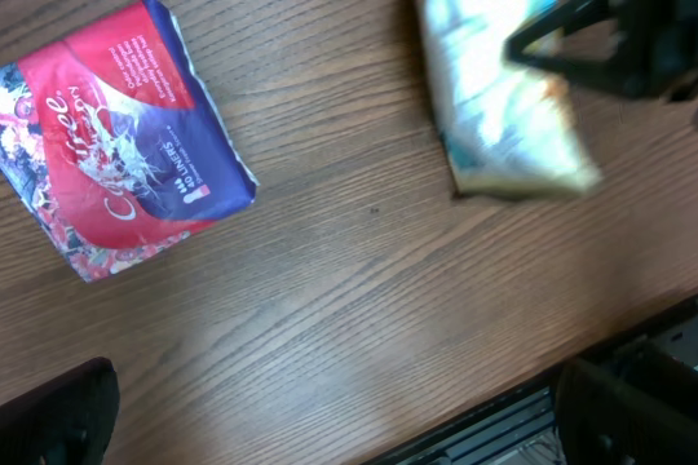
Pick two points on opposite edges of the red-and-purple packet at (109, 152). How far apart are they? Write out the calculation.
Real size ~ 12.6 cm
Endpoints: (55, 43), (159, 251)
Size in the image = sqrt((159 - 55)**2 + (251 - 43)**2) = 233 px
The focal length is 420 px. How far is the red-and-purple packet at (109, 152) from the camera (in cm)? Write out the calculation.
Distance = focal length * real size / size in the image = 420 * 12.6 / 233 = 22.7 cm
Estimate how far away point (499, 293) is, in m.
0.409
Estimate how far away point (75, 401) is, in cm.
8.1
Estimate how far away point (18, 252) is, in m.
0.291
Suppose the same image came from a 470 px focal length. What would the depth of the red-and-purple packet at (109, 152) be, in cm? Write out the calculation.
Distance = focal length * real size / size in the image = 470 * 12.6 / 233 = 25.4 cm
